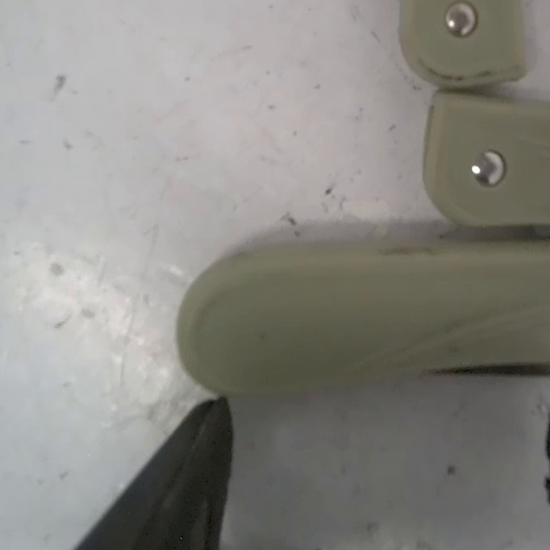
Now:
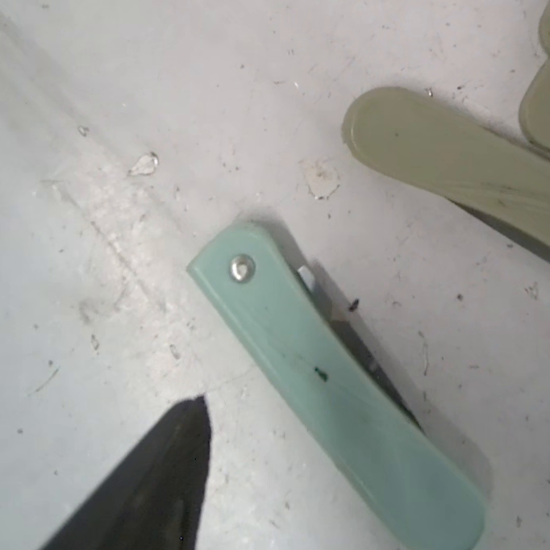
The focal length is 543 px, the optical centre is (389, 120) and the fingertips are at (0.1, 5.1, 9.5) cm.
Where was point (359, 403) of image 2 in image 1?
out of view
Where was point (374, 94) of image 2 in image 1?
[206, 287]
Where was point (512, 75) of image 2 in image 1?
[394, 134]
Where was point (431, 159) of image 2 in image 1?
[330, 339]
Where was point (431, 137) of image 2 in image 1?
[314, 309]
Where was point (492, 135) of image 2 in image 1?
[400, 257]
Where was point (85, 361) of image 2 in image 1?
out of view
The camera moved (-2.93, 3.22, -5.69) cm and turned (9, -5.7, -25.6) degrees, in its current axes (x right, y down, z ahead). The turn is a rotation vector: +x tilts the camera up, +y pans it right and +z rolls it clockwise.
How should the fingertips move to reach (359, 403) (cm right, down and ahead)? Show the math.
In image 1: out of view, so can't triangulate
Estimated depth ≈ 14.2 cm
Right of the camera ≈ -0.8 cm
Down from the camera ≈ 6.9 cm
From the fingertips = (right, down, depth) − fingertips = (-0.8, 6.9, 14.2) − (0.1, 5.1, 9.5) = (-0.9, 1.8, 4.7) cm
Would the fingertips close on that exact spot? no
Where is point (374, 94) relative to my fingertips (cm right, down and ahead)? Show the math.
In image 1: (206, 287)
Lens distortion: small
Without the rotation = (206, 287) rotated by (-9, 5.7, 25.6) degrees = (182, 287)
Parallax in y = 287 − 94 = 193 px
Pixels from centre = 287 − 120 = 167 px
Depth = (focal length × move down − pixels from centre × move ahead) ÷ parallax = (543 × 3.22 − 167 × (-5.69)) ÷ 193 = (1748.46 − (-950.23)) ÷ 193 = 2698.69 ÷ 193 = 14.0 cm
Right of the camera = (x − centre x) × depth ÷ focal length = (374 − 389) × 14.0 ÷ 543 = -0.4 cm
Down from the camera = (y − centre y) × depth ÷ focal length = (94 − 120) × 14.0 ÷ 543 = -0.7 cm
From the fingertips = (right, down, depth) − fingertips = (-0.4, -0.7, 14.0) − (0.1, 5.1, 9.5) = (-0.5, -5.8, 4.5) cm
Would the fingertips close on that exact spot? no
